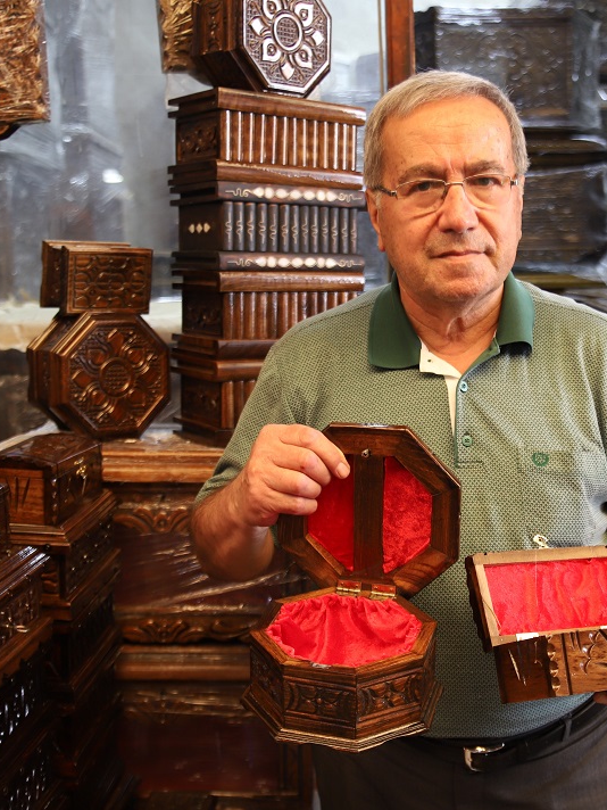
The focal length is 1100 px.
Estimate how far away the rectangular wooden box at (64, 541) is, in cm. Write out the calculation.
Opposite edges: (11, 541), (115, 503)
Real size ≈ 24.8 cm
Size in pixels = √((115 - 11)² + (541 - 503)²) = 111 px
Depth = focal length · real size / size in pixels = 1100 · 24.8 / 111 = 245.8 cm
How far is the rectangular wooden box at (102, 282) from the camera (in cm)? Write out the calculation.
Opposite edges: (41, 277), (151, 280)
Real size ≈ 30.8 cm
Size in pixels = √((151 - 41)² + (280 - 277)²) = 110 px
Depth = focal length · real size / size in pixels = 1100 · 30.8 / 110 = 308.0 cm
